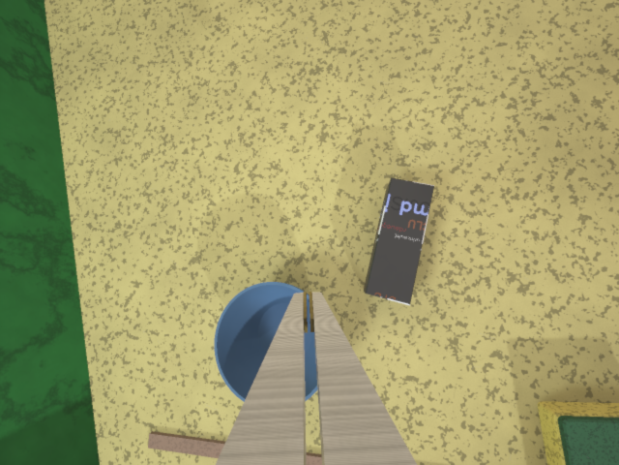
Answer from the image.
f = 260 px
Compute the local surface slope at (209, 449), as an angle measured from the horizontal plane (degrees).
0 deg
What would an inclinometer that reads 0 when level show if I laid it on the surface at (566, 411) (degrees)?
89 deg
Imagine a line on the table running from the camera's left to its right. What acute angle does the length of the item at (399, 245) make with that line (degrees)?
76 deg
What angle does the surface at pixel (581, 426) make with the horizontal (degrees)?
2 deg
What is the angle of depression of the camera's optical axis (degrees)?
77 deg
